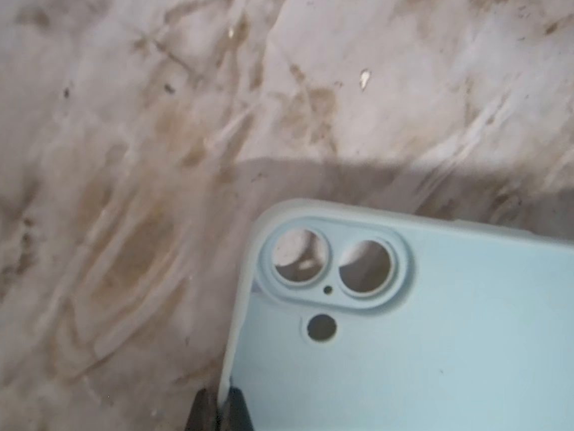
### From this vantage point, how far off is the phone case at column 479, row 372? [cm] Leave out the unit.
11.1

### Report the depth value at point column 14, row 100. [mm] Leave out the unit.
68

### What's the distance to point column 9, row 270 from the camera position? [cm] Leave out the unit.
7.3

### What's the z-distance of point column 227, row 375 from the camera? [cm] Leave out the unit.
9.3

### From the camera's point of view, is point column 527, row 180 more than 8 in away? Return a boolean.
False

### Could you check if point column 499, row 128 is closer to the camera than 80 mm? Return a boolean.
False

